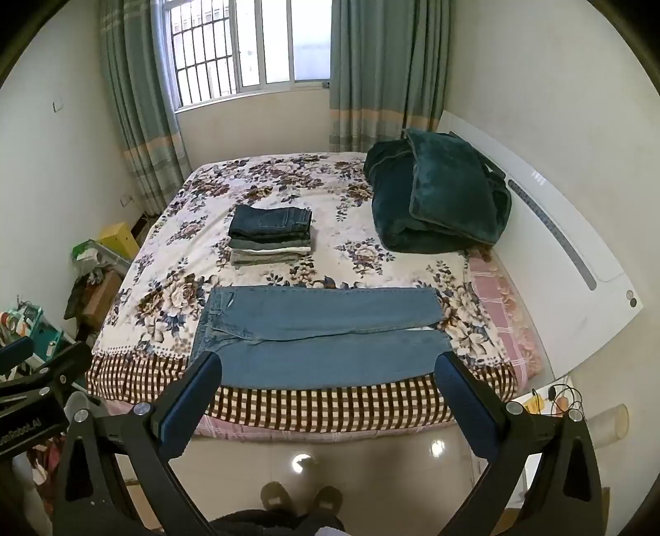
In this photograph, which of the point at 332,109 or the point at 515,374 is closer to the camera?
the point at 515,374

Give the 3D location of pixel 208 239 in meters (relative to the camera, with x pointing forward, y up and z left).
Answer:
(1.040, 0.169, 0.542)

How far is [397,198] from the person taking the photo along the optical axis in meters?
1.003

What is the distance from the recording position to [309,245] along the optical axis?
938 millimetres

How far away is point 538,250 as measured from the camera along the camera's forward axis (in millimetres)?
737

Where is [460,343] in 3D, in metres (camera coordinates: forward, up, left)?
(0.696, -0.207, -0.407)

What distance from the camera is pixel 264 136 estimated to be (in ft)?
5.813

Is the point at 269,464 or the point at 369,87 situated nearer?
the point at 269,464

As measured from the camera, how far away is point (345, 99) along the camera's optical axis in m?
1.522

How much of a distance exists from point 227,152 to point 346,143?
99.5cm

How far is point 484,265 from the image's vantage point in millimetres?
986

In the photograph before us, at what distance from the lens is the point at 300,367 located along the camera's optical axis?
2.064 ft

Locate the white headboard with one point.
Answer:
[569,255]

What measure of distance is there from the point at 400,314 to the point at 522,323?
1.671ft

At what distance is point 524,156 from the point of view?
2.467 ft

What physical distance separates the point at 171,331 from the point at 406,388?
2.343 feet

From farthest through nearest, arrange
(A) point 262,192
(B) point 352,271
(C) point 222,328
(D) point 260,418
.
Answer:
(A) point 262,192, (B) point 352,271, (C) point 222,328, (D) point 260,418

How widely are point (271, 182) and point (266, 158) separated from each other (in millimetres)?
503
